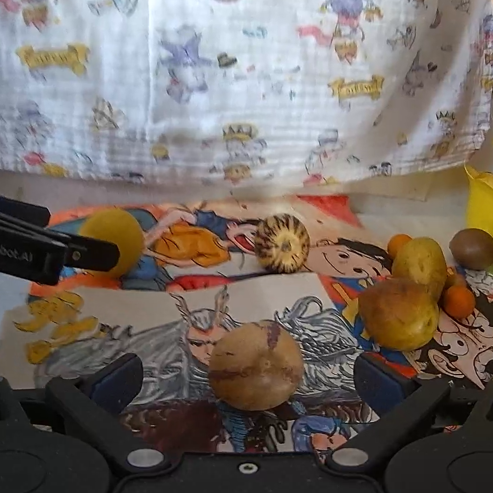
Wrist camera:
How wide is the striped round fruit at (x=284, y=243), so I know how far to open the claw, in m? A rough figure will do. 0.05 m or so.
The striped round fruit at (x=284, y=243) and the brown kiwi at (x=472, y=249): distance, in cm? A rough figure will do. approx 26 cm
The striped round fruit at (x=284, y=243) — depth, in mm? Its depth is about 289 mm.
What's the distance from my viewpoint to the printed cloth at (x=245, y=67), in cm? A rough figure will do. About 28 cm.
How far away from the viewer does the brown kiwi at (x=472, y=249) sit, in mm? 364 mm from the camera.
